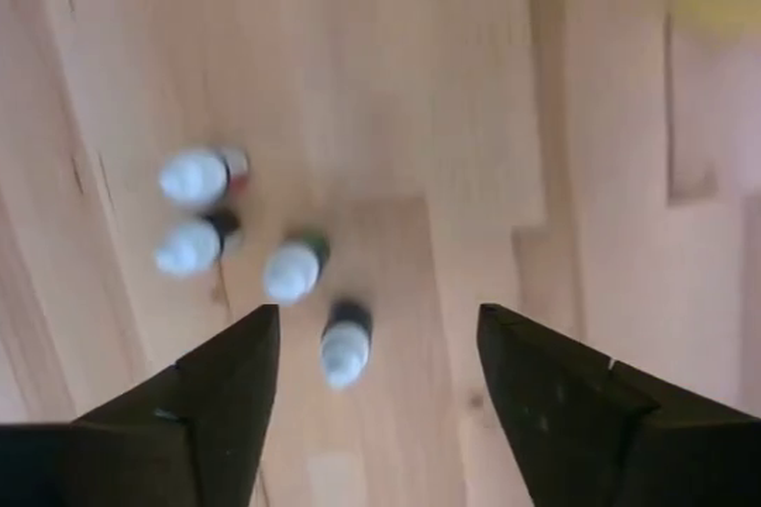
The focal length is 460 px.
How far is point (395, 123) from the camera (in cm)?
17.2
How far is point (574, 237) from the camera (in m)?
0.17
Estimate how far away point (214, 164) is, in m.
0.15
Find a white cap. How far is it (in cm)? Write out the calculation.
Location: (186, 254)
Edge pixels: (180, 226), (195, 273)
Size in pixels = sqrt((195 - 180)**2 + (273 - 226)**2) = 49 px
Real size ~ 1.6 cm
Distance = focal length * real size / size in pixels = 460 * 1.6 / 49 = 15.0 cm
